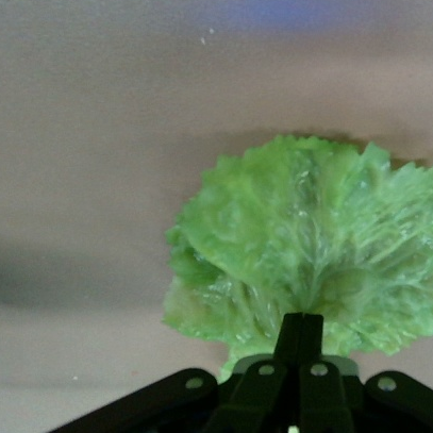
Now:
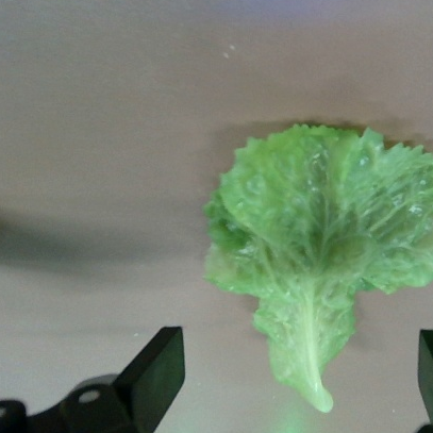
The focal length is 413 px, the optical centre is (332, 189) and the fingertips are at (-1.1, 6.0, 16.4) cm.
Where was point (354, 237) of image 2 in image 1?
[351, 270]
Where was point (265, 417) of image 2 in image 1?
out of view
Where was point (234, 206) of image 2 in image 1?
[202, 245]
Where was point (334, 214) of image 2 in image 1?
[327, 243]
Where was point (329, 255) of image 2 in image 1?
[320, 292]
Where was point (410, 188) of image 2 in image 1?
[421, 216]
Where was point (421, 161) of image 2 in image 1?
out of view
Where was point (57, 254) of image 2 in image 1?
out of view
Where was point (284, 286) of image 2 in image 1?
[264, 331]
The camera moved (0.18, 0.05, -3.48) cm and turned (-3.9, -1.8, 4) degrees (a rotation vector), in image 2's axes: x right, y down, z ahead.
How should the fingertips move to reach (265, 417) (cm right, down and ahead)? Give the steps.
Match in image 1: out of view, so can't triangulate
Depth by eye ≈ 34.0 cm
Right of the camera ≈ -5.6 cm
Down from the camera ≈ 18.9 cm
From the fingertips = (right, down, depth) - fingertips = (-5.6, 18.9, 34.0) - (-1.1, 6.0, 16.4) = (-4.5, 12.9, 17.6) cm
Between the fingers? no
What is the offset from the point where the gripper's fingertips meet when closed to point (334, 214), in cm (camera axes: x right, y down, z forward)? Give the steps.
Match in image 1: (327, 243)
Lens distortion: small
Corrected for the turn = (327, 243) rotated by (3.9, 1.8, -4) degrees = (343, 214)
Shift in x = 343 - 334 = 9 px, too small to triangulate
Depth by eye ≈ 16.6 cm
Right of the camera = (x - centre x) * depth / focal length = (334 - 332) * 16.6 / 413 = 0.1 cm
Down from the camera = (y - centre y) * depth / focal length = (214 - 189) * 16.6 / 413 = 1.0 cm
From the fingertips = (right, down, depth) - fingertips = (0.1, 1.0, 16.6) - (-1.1, 6.0, 16.4) = (1.2, -5.0, 0.2) cm
Between the fingers? no
